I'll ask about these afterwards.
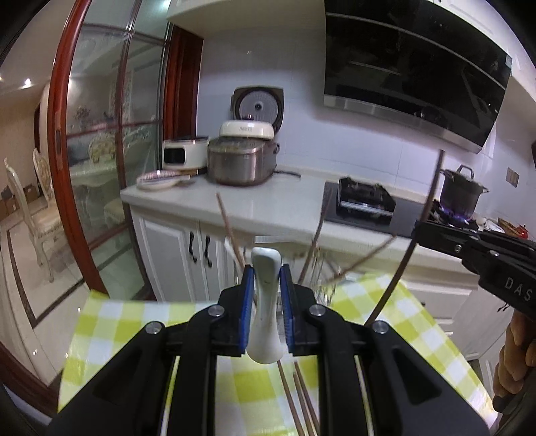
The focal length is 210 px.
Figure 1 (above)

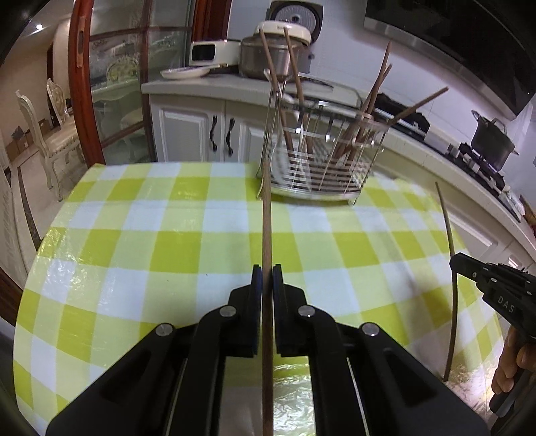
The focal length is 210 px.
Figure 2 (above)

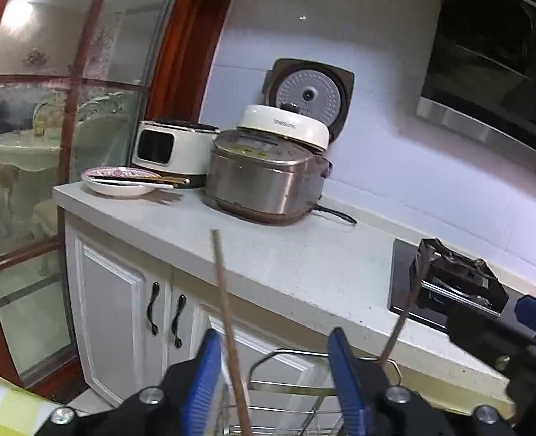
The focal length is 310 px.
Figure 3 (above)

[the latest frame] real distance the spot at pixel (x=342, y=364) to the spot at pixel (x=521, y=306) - 142 millimetres
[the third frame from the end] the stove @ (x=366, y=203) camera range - 661 millimetres
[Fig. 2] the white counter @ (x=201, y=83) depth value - 505 millimetres
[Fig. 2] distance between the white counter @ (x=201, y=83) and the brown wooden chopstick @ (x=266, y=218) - 571 millimetres
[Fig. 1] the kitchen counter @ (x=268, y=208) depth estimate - 619 millimetres
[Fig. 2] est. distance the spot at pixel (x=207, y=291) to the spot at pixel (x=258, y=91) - 482 millimetres
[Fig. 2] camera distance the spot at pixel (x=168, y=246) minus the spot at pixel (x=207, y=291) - 28 millimetres
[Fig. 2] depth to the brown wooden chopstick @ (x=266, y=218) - 166 millimetres
